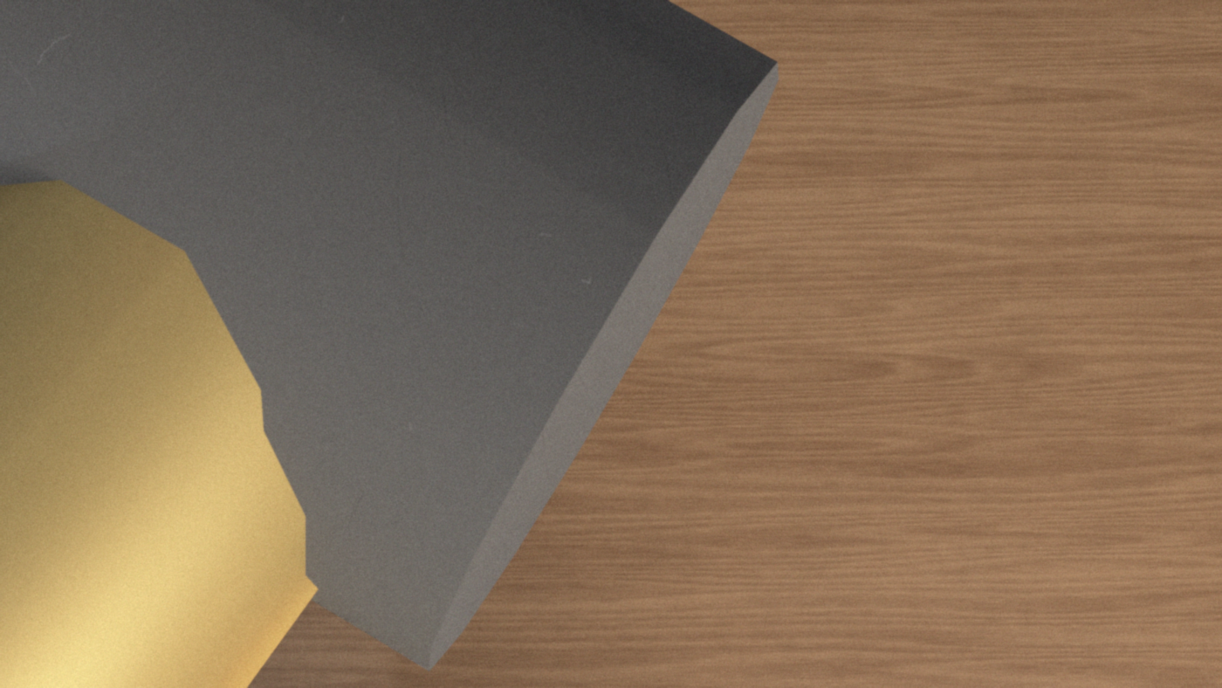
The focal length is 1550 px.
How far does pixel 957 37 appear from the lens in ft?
5.148

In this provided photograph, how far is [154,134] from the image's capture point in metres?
0.155

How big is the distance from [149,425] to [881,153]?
57.02 inches

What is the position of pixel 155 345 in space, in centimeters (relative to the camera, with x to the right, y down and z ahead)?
(-4.5, 0.0, 15.4)

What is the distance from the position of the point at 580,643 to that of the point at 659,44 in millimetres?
1351

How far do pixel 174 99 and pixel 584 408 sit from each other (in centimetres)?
6.4

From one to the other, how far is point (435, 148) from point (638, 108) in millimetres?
22

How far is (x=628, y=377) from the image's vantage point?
1518 mm

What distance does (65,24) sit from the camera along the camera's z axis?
15.7 cm

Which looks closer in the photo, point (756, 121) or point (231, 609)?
point (231, 609)

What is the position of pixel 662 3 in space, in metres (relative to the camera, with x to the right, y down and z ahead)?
(0.006, -0.040, 0.180)

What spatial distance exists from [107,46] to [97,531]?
0.160 ft

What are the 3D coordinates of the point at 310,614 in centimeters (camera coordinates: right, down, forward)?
(-28.8, 25.9, 148.4)

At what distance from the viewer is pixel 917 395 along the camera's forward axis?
1.517 m

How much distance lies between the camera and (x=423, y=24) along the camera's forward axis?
161 mm

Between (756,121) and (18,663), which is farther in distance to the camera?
(756,121)

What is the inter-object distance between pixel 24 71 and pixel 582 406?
0.073m

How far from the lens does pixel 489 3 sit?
164 millimetres

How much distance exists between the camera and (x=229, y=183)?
15.5 centimetres

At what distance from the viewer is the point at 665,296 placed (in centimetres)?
22.7
